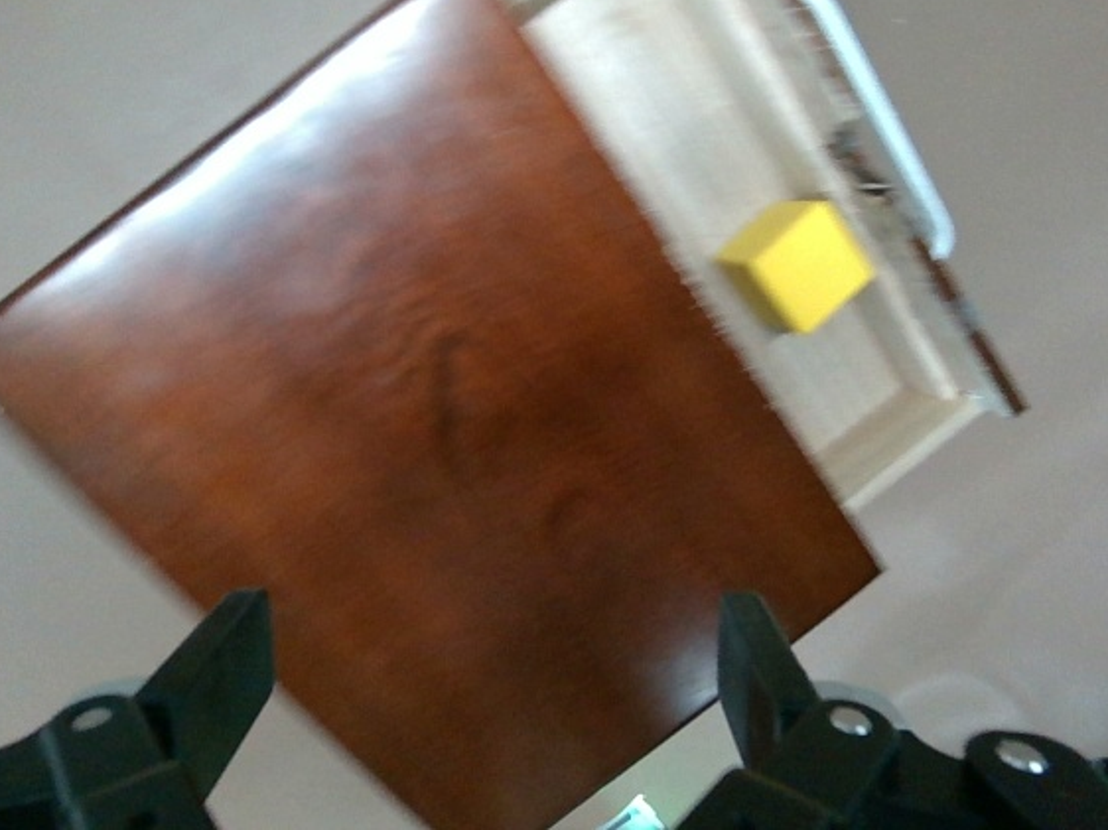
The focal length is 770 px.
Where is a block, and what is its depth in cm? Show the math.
Location: (795, 263)
Edges: (750, 305), (845, 221)
Apparent size = √((845 − 750)² + (305 − 221)²) = 127 px
Actual size ≈ 6.2 cm
Depth = focal length × actual size ÷ apparent size = 770 × 6.2 ÷ 127 = 37.6 cm
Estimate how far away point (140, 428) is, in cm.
30.4
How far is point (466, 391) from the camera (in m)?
0.323
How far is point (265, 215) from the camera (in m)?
0.295
